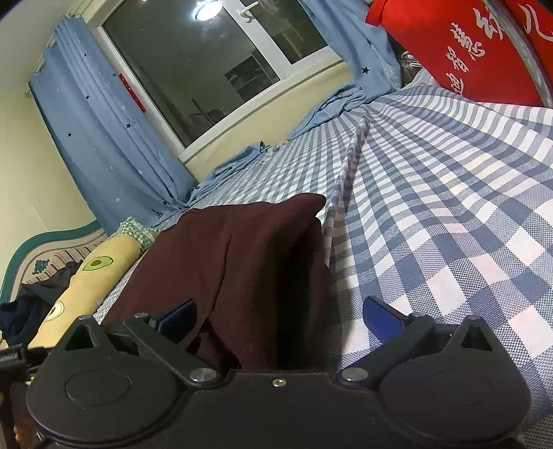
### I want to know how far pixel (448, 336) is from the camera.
7.6 centimeters

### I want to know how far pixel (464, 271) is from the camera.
11.1 centimeters

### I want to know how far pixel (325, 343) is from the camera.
13.5 centimeters

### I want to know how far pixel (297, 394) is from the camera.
5.1 centimeters

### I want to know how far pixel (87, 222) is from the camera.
156.2 centimeters

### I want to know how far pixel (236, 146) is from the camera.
141.0 centimeters

